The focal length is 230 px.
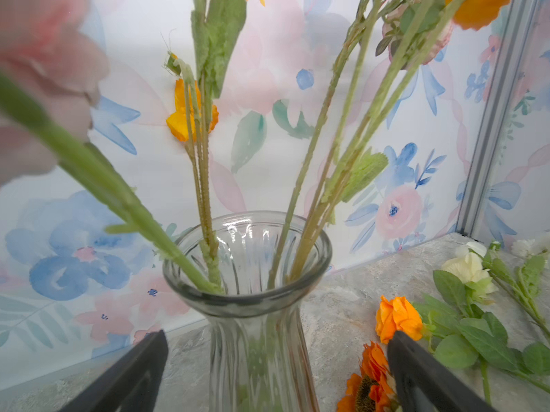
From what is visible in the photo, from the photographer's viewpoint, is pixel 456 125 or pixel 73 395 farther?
pixel 456 125

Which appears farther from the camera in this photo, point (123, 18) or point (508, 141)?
point (508, 141)

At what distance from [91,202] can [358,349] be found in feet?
1.279

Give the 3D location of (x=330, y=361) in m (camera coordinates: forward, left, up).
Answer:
(0.297, -0.072, -0.189)

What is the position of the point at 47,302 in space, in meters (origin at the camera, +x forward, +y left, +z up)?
(0.299, 0.294, -0.117)

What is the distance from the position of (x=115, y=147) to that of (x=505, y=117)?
738 mm

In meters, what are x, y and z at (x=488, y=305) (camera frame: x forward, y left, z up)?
(0.363, -0.342, -0.149)

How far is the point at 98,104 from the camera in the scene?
0.877ft

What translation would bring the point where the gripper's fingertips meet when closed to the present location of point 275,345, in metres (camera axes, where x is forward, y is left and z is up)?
(0.054, 0.001, -0.033)

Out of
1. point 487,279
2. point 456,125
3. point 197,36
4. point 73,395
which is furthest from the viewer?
point 456,125

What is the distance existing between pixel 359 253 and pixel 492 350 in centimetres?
25.3

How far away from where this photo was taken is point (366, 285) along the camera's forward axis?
0.421m

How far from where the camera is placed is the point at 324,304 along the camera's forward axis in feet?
1.263

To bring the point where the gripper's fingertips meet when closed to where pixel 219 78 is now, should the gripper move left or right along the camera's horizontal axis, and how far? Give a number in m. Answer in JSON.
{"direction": "left", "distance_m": 0.032}

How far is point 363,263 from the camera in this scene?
0.495 m

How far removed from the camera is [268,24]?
31.0 centimetres

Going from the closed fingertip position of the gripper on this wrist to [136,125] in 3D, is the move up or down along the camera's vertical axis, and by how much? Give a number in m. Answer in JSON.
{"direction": "up", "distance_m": 0.145}

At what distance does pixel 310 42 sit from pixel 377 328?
1.294 ft

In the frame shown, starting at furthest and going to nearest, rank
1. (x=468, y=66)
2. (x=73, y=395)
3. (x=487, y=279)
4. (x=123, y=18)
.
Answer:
(x=468, y=66) → (x=487, y=279) → (x=73, y=395) → (x=123, y=18)

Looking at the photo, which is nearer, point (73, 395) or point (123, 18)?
point (123, 18)

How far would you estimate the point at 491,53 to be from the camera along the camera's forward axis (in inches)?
18.60

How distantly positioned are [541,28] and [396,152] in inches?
13.45

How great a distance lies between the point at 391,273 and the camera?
44.4cm

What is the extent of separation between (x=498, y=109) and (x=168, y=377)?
760 millimetres

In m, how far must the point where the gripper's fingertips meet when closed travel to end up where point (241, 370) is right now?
0.071

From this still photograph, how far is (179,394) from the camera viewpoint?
10.66 inches

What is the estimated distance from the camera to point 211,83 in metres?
0.128
